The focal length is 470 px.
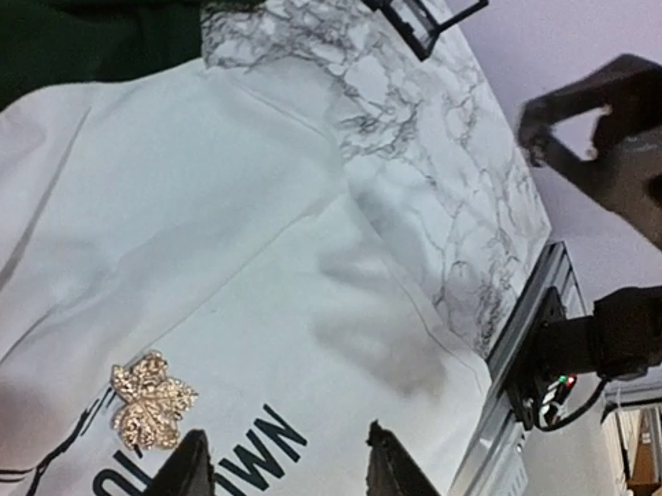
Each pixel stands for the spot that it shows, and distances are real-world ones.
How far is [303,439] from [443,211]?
22.2cm

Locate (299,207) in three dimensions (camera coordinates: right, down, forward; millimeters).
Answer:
(-16, -21, 237)

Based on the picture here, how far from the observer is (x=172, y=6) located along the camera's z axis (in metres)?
0.211

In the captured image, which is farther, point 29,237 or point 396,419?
point 396,419

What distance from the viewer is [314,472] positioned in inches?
8.52

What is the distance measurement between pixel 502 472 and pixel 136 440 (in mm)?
344

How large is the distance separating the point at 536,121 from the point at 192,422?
0.574ft

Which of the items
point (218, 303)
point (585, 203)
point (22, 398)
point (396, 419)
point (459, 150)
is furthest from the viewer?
point (585, 203)

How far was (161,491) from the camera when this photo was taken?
6.9cm

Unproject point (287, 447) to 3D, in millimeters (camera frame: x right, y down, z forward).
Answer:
(-19, 95, 209)

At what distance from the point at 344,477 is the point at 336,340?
0.246 ft

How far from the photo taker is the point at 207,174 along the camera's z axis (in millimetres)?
205

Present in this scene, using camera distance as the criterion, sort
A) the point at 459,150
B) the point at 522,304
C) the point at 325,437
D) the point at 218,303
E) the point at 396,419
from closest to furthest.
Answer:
the point at 218,303, the point at 325,437, the point at 396,419, the point at 459,150, the point at 522,304

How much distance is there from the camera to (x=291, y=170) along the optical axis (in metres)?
0.235

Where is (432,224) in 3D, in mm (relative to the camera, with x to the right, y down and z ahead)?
(78, -18, 354)

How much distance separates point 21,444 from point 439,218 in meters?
0.316

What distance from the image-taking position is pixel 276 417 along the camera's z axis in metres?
0.209

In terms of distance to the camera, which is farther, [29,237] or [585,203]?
[585,203]

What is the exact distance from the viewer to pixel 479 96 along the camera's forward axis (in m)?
0.501

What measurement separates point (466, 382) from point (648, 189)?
0.786 ft

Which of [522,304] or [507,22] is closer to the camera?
[522,304]

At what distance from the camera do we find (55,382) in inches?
5.45

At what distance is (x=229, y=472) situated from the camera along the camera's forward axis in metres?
0.187
